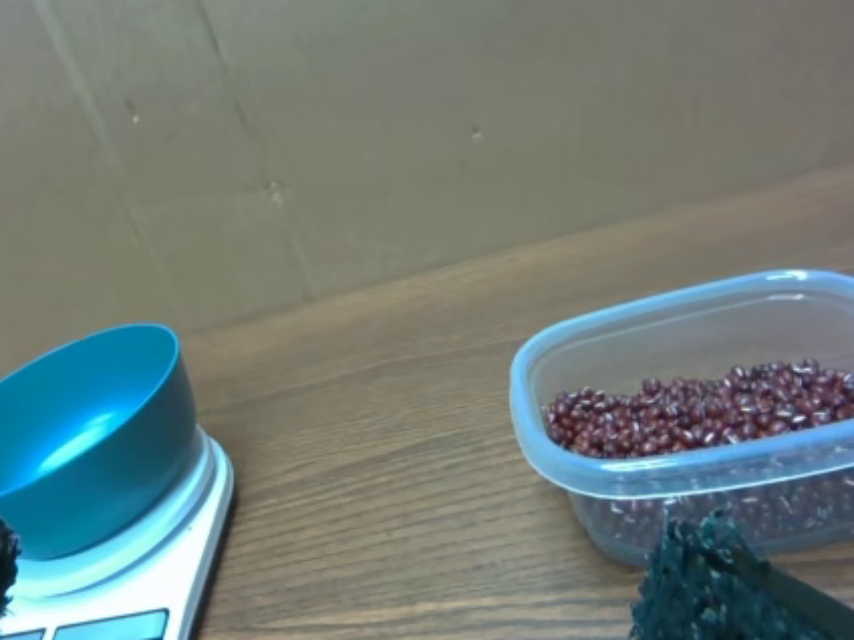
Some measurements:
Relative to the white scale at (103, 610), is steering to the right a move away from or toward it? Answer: Away from
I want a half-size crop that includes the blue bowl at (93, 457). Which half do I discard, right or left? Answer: Right
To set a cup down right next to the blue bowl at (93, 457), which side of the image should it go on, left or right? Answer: Left
